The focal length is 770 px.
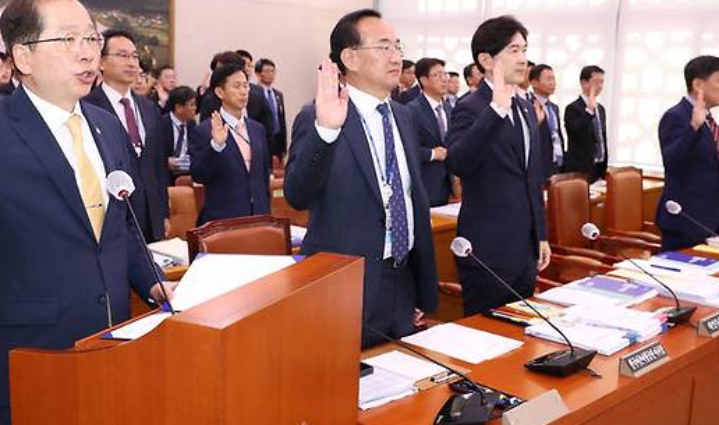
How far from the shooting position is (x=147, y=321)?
131cm

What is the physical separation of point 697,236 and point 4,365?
3.31 meters

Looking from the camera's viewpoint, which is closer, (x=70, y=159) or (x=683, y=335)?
(x=70, y=159)

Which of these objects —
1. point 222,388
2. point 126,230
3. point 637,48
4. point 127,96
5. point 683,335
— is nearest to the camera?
point 222,388

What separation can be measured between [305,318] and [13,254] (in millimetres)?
756

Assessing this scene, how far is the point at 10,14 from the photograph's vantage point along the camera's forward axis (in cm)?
156

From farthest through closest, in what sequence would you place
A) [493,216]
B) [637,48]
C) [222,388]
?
[637,48]
[493,216]
[222,388]

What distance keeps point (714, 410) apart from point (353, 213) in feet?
3.84

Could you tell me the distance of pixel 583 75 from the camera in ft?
24.1

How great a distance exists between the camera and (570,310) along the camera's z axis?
2.31 meters

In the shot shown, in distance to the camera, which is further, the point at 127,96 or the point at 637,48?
the point at 637,48

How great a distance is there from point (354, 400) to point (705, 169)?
3.15 metres

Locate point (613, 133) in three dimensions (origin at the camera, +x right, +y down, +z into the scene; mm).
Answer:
(2705, -846, 8281)

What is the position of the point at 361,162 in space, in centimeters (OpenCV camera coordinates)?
(1, -14, 220)

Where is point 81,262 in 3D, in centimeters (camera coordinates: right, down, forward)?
(-57, 10, 157)

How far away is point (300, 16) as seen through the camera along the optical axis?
9.54 metres

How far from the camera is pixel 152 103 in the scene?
388cm

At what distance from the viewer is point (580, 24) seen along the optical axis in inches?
327

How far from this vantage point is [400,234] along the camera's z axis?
2221mm

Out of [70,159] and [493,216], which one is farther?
[493,216]

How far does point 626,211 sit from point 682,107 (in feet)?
2.48

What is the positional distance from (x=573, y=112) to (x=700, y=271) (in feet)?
14.3

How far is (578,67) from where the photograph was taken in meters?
8.38
